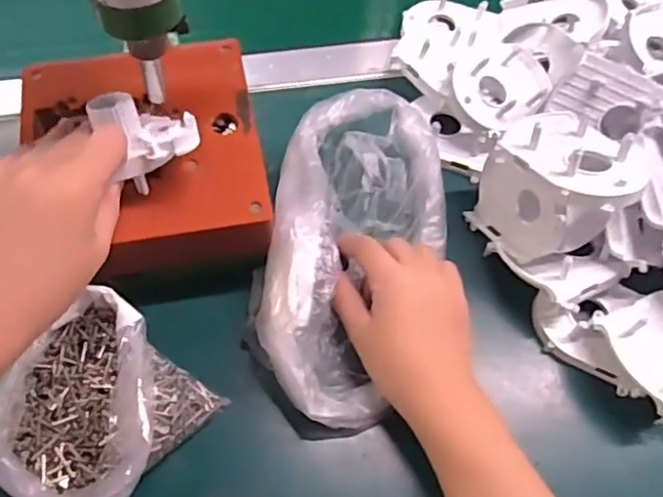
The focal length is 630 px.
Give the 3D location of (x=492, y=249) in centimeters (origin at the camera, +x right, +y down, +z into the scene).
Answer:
(10.8, 0.1, 43.7)

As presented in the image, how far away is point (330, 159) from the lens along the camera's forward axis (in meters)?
0.461

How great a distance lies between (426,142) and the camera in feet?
1.449

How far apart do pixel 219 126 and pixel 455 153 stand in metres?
0.180

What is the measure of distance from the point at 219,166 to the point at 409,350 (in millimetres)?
160

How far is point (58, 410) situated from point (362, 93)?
28.7cm

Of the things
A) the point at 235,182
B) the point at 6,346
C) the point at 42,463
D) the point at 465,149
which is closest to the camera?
the point at 6,346

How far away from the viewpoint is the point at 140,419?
12.69 inches

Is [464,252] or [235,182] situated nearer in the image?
[235,182]

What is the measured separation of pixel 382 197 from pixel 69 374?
0.228 m

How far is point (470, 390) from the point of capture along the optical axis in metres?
0.366

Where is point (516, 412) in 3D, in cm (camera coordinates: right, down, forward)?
(11.4, 10.2, 40.4)

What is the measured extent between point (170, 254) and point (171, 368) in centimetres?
8.5

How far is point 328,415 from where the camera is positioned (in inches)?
14.45

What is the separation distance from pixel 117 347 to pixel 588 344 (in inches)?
11.45

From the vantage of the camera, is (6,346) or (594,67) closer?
(6,346)

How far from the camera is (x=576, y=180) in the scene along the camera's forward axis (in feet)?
1.239

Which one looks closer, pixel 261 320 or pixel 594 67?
pixel 261 320

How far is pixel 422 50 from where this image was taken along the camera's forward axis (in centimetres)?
48.4

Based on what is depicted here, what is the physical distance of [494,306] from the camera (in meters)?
0.451

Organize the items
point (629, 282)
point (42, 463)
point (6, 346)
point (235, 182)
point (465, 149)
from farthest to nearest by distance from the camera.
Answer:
point (465, 149) > point (629, 282) > point (235, 182) > point (42, 463) > point (6, 346)

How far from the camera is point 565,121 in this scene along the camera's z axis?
1.400 feet

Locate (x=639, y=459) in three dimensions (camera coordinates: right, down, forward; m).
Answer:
(0.182, 0.126, 0.392)
